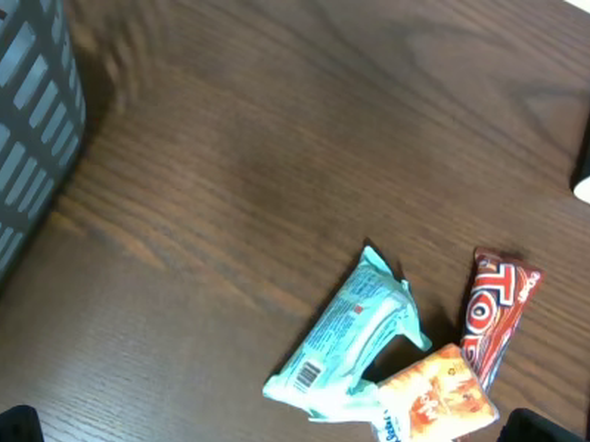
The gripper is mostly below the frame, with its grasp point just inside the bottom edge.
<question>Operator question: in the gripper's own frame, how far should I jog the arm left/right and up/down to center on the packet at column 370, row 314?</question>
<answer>right by 0.068m, then down by 0.095m</answer>
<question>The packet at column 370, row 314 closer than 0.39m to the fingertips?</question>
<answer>yep</answer>
